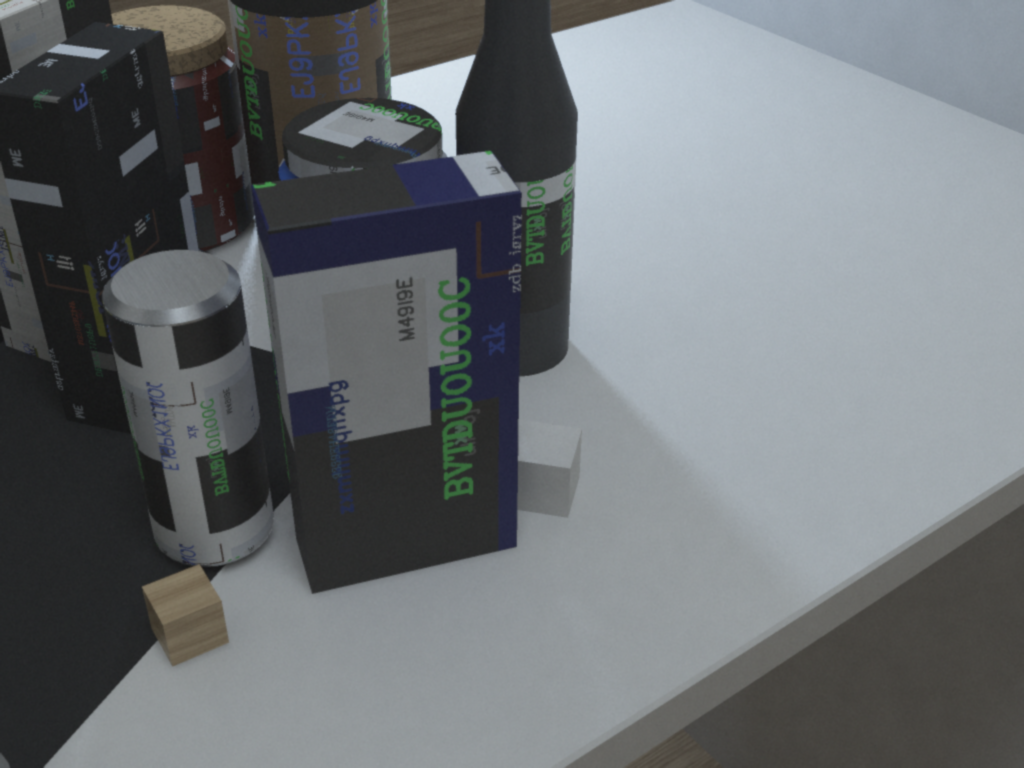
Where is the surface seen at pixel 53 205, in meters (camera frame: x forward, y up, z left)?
(0.555, 0.079, 0.203)

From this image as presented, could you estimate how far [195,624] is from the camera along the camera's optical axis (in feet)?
1.643

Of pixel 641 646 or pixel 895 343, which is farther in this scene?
pixel 895 343

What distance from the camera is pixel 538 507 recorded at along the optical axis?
1.907 feet

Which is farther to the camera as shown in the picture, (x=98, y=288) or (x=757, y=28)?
(x=757, y=28)

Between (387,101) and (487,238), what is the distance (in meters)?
0.194

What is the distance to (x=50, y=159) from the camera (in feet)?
1.773

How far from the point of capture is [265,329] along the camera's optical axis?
705 millimetres

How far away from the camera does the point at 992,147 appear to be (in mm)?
902

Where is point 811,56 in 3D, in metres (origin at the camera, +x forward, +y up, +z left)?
(1.039, 0.271, -0.248)

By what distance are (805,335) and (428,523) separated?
0.275 meters

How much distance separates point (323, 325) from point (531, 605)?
157 millimetres

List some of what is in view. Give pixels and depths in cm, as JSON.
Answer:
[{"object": "can", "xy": [191, 404], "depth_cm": 49.5}, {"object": "cube", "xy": [548, 467], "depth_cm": 56.6}]

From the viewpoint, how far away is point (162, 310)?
47.3 centimetres

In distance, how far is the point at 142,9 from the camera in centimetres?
75.1

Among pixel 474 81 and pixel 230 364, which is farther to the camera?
pixel 474 81

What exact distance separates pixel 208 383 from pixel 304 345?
0.171 feet

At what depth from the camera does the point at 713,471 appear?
0.608 meters
